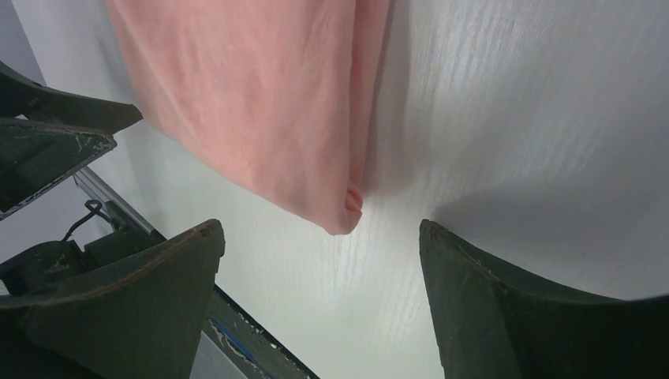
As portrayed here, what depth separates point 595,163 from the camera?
103 millimetres

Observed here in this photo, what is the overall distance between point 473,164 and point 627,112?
0.047 m

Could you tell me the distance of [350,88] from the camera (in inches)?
5.54

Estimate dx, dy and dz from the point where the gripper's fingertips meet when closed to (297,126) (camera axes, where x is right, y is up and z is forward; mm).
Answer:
(-9, 45, 1)

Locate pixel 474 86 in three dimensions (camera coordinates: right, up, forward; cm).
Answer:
(5.0, 3.5, 11.7)

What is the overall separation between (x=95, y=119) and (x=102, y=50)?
0.076 m

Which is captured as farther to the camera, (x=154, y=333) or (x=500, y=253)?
(x=500, y=253)

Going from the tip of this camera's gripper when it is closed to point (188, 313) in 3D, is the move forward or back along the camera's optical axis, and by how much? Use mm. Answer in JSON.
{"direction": "back", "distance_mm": 35}

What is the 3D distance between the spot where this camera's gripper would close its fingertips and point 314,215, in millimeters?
19

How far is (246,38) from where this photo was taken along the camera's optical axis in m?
0.148

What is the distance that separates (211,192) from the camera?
0.288 metres

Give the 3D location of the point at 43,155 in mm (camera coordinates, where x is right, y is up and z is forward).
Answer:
(-192, 21, 223)

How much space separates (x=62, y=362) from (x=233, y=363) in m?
0.431

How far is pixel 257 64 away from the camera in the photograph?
150 millimetres

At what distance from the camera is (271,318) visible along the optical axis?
30.7 centimetres

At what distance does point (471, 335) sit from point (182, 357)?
9.0cm

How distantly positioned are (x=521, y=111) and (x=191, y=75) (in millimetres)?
165

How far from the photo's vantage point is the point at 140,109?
12.12 inches

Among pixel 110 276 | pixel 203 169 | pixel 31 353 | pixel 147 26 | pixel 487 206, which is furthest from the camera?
pixel 203 169

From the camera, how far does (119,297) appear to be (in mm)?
78

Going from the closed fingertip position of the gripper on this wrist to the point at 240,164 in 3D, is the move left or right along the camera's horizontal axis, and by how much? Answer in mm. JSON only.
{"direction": "left", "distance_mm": 44}

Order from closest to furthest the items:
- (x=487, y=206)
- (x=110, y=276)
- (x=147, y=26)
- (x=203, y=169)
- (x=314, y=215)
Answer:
(x=110, y=276), (x=487, y=206), (x=314, y=215), (x=147, y=26), (x=203, y=169)

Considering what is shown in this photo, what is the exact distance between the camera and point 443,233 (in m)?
0.122

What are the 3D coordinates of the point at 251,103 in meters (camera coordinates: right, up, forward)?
(-0.038, 0.041, 0.163)

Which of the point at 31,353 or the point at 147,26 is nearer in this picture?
the point at 31,353

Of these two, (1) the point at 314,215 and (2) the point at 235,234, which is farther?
(2) the point at 235,234

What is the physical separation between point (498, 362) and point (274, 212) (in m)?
0.178
